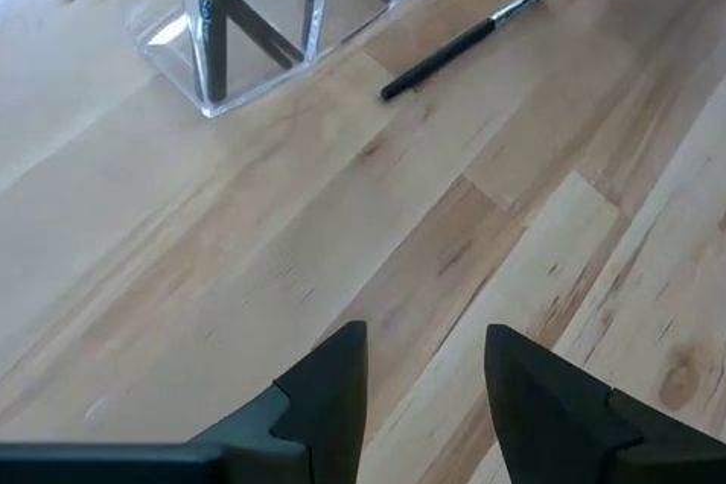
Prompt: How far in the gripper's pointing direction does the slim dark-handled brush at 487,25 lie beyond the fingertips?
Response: approximately 8.2 in

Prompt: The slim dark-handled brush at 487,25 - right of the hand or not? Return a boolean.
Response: true

